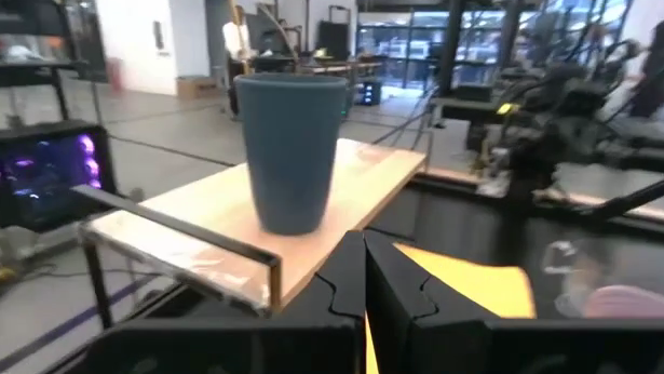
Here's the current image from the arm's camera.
- I need to know which is nearer the camera, the spot at (219,119) or the spot at (214,308).
- the spot at (214,308)
- I need to know which is nearer the camera, the spot at (187,34) or the spot at (333,132).
- the spot at (333,132)
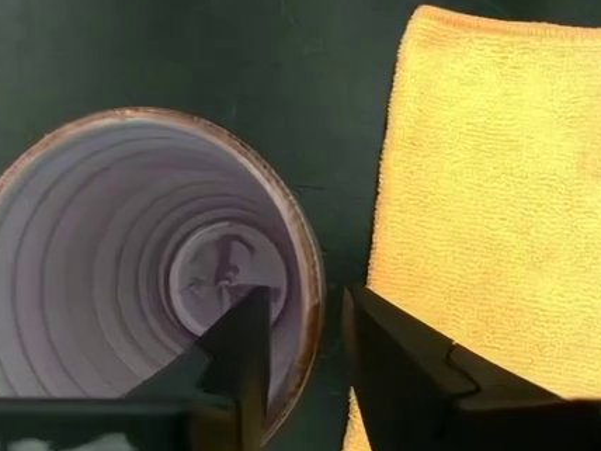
- I need to know which is nearer the camera, the spot at (27,87) or the spot at (438,304).
- the spot at (438,304)
